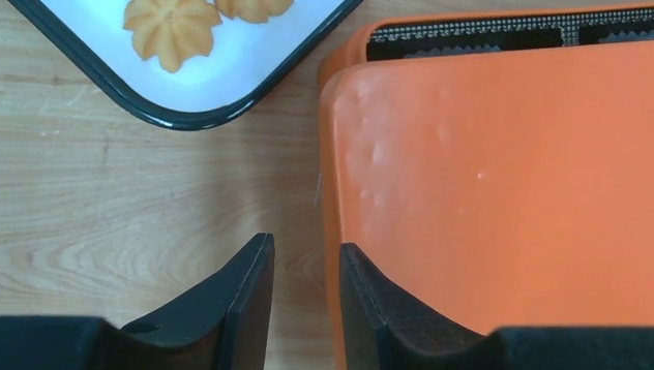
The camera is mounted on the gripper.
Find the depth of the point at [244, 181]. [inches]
8.6 in

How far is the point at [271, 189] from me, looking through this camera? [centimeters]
22.2 cm

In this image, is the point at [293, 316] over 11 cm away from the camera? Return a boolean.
true

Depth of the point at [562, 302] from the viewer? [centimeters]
17.8 cm

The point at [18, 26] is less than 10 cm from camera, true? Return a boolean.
false

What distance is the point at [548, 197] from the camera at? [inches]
6.9 in

